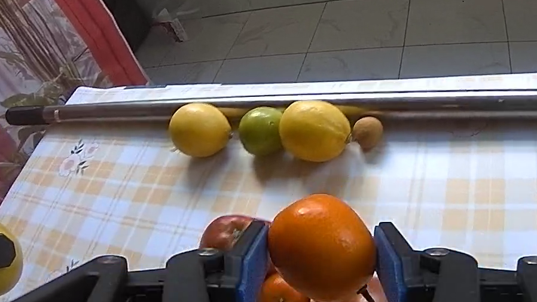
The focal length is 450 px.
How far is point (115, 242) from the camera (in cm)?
41.5
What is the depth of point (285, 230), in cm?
13.0
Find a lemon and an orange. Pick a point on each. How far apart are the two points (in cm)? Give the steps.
Lemon: pixel (313, 128), depth ~ 38.1 cm
Orange: pixel (320, 244), depth ~ 12.5 cm
Gap in the image plane ~ 3.0 cm
Depth gap = 38.1 - 12.5 = 25.6 cm
Distance = sqrt(gap in the image plane**2 + depth gap**2) = sqrt(3.0**2 + 25.6**2) = 25.8 cm
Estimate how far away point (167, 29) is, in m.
1.621
